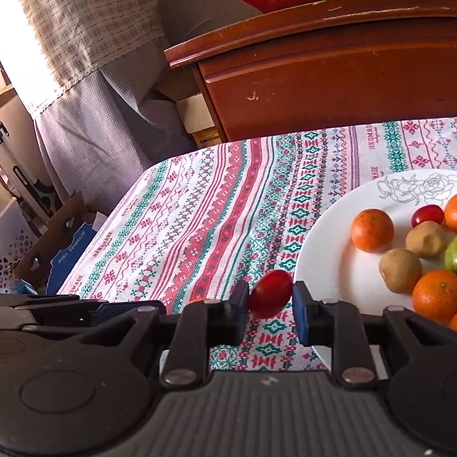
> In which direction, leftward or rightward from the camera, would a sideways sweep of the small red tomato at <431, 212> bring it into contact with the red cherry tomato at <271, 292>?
leftward
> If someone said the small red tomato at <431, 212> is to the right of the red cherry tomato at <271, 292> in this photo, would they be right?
yes
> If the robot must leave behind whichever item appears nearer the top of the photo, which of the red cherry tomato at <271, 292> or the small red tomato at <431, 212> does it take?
the red cherry tomato
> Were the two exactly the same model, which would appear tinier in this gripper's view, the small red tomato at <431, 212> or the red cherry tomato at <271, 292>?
the small red tomato
